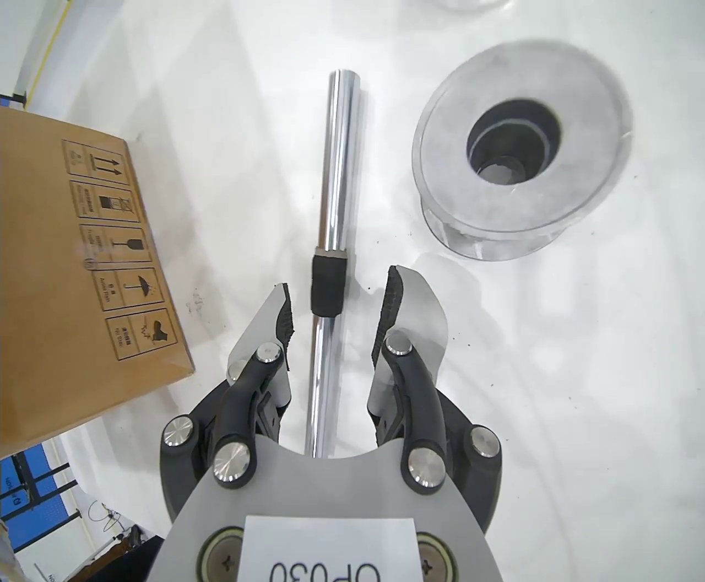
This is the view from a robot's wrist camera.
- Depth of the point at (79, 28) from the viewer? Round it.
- Roughly 5 ft
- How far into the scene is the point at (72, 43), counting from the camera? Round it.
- Roughly 5 ft
